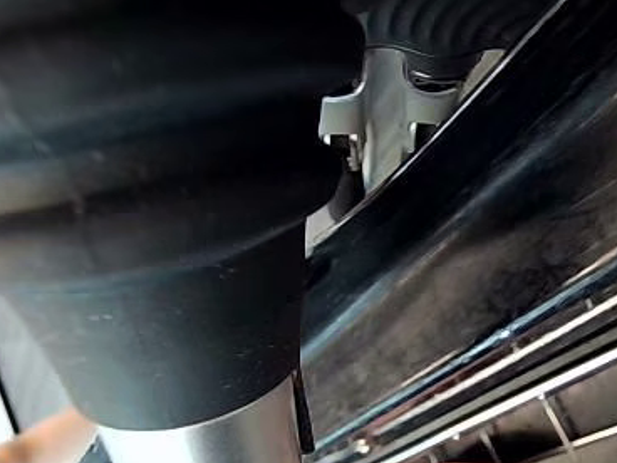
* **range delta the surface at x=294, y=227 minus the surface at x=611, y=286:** -3.8 centimeters.
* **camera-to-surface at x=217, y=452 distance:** 7.3 centimeters.
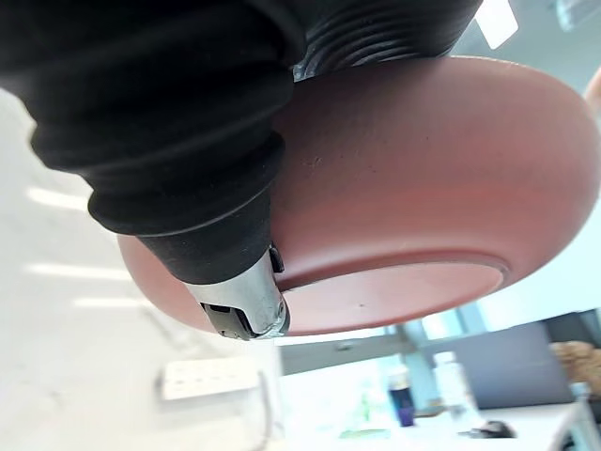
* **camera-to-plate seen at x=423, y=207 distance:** 9.3 centimeters.
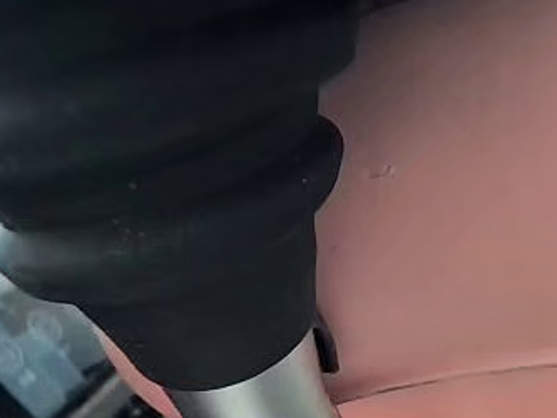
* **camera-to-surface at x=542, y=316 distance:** 9.1 centimeters.
